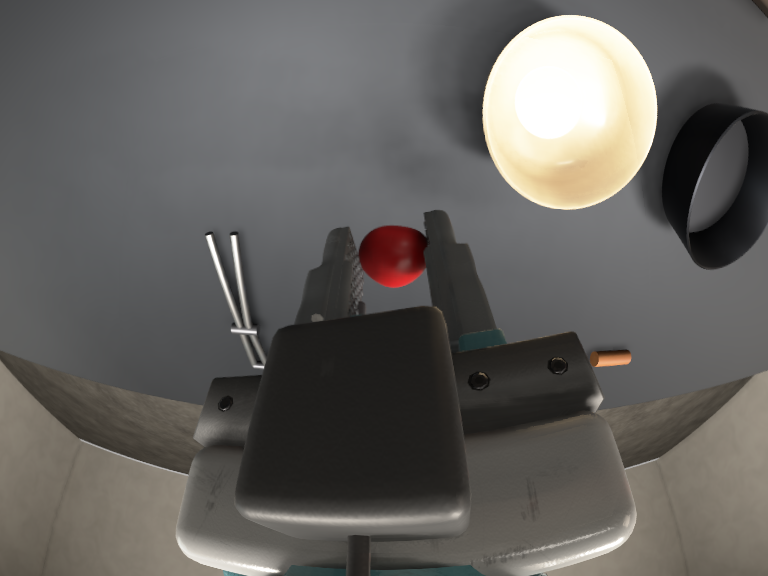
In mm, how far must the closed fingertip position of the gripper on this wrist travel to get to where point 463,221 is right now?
118

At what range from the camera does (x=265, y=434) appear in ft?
0.141

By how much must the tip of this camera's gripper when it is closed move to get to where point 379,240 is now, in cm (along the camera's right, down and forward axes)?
(-0.6, 0.0, -1.1)

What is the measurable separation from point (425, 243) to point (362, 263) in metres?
0.031

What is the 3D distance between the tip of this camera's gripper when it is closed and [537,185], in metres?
0.113

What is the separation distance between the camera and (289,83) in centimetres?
18.5

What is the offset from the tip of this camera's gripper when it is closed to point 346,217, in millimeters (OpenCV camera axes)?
(-32, -33, 96)

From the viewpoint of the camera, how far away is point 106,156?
20.3cm

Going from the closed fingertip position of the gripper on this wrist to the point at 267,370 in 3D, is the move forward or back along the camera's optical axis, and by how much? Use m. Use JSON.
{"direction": "back", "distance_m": 0.104}

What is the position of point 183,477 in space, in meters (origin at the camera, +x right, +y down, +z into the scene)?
(-2.897, 2.738, 3.738)

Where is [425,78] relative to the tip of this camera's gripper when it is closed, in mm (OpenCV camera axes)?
(23, -112, 28)

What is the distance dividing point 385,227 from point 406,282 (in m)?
0.027

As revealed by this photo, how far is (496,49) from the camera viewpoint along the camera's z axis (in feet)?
0.554

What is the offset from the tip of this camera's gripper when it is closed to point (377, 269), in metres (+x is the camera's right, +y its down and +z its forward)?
(-0.007, 0.012, -0.006)

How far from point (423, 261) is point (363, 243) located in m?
0.028

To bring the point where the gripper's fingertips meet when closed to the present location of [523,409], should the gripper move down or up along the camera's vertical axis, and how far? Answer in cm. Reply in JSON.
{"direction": "down", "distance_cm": 4.4}

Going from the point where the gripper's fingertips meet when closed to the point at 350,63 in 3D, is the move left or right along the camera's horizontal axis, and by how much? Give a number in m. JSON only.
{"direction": "left", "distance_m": 0.025}

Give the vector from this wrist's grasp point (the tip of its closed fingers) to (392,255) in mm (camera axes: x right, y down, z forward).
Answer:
(0, 7, -13)

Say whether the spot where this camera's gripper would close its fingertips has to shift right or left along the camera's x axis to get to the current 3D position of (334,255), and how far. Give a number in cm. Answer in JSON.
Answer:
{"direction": "left", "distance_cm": 2.3}

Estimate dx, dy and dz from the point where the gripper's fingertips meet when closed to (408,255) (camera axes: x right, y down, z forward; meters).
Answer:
(0.007, 0.007, -0.014)
